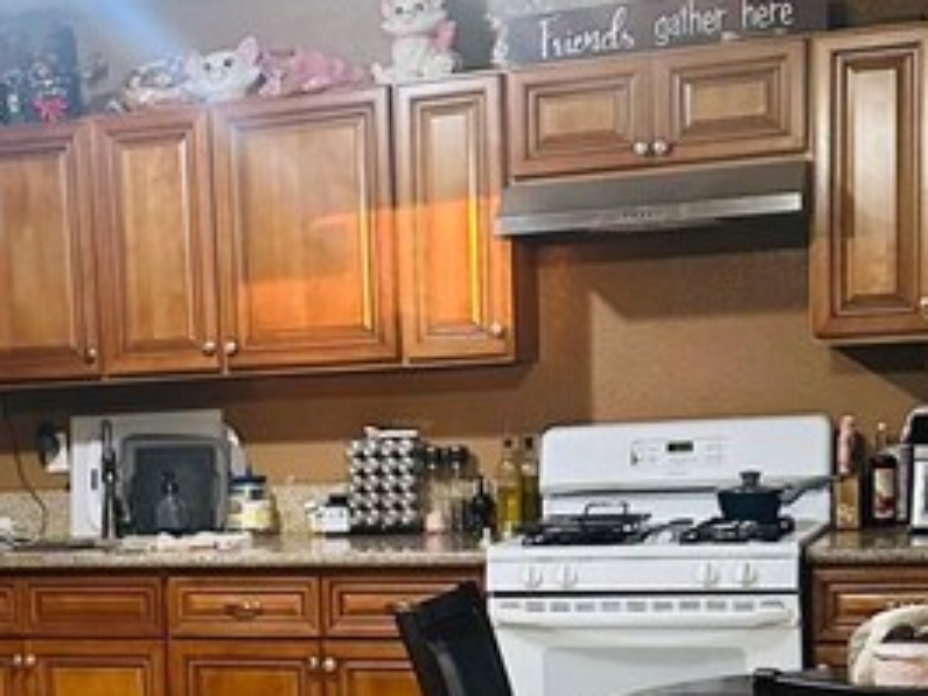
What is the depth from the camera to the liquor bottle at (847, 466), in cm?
528.9
